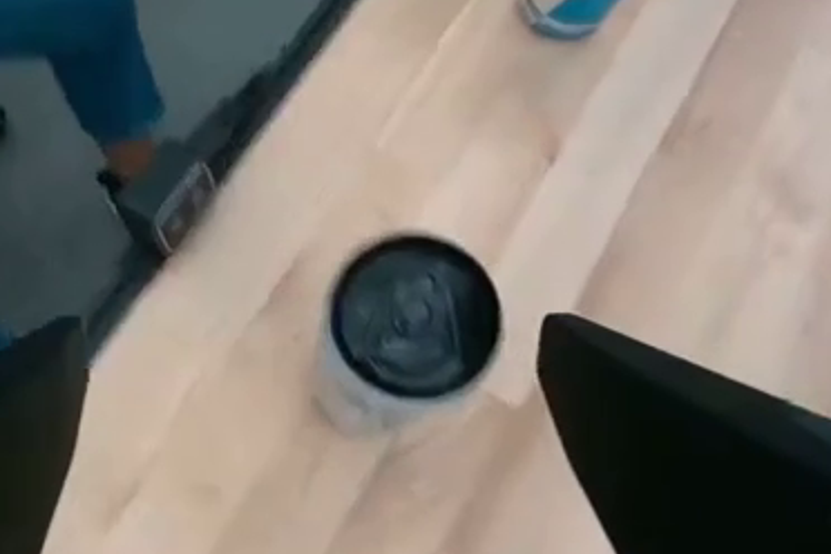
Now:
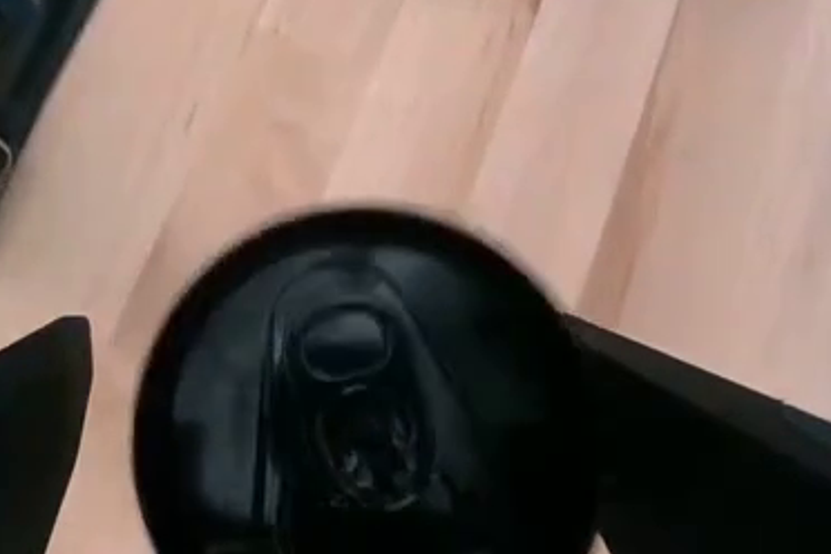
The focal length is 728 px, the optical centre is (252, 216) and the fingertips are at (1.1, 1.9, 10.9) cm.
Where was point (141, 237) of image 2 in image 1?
[281, 261]
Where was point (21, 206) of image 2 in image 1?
[208, 230]
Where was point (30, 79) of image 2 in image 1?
[222, 156]
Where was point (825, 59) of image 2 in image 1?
[737, 223]
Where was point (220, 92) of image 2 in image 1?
[343, 182]
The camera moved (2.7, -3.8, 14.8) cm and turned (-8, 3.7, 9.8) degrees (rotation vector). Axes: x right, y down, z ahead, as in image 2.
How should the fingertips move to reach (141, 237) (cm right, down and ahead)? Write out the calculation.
In image 1: (281, 261)
Lens distortion: small
With the camera's turn undone = (281, 261) rotated by (8, -3.7, -9.8) degrees = (233, 158)
Shift in x = 233 - 141 = 92 px
Pixels from centre = 233 - 252 = -19 px
Depth = (focal length * move right - pixels from centre * move ahead) / shift = (728 * 2.7 - (-19) * 14.8) / 92 = (1965.6 - (-281.2)) / 92 = 2246.8 / 92 = 24.4 cm
Right of the camera = (x - centre x) * depth / focal length = (141 - 252) * 24.4 / 728 = -3.7 cm
Down from the camera = (y - centre y) * depth / focal length = (237 - 216) * 24.4 / 728 = 0.7 cm
From the fingertips = (right, down, depth) - fingertips = (-3.7, 0.7, 24.4) - (1.1, 1.9, 10.9) = (-4.8, -1.2, 13.5) cm
Would the fingertips close on that exact spot? no
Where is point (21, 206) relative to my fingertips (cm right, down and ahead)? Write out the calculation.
In image 1: (208, 230)
Lens distortion: small
With the camera's turn undone = (208, 230) rotated by (8, -3.7, -9.8) degrees = (155, 140)
Shift in x = 155 - 21 = 134 px
Pixels from centre = 155 - 252 = -97 px
Depth = (focal length * move right - pixels from centre * move ahead) / shift = (728 * 2.7 - (-97) * 14.8) / 134 = (1965.6 - (-1435.6)) / 134 = 3401.2 / 134 = 25.4 cm
Right of the camera = (x - centre x) * depth / focal length = (21 - 252) * 25.4 / 728 = -8.1 cm
Down from the camera = (y - centre y) * depth / focal length = (206 - 216) * 25.4 / 728 = -0.3 cm
From the fingertips = (right, down, depth) - fingertips = (-8.1, -0.3, 25.4) - (1.1, 1.9, 10.9) = (-9.2, -2.2, 14.5) cm
Would the fingertips close on that exact spot? no
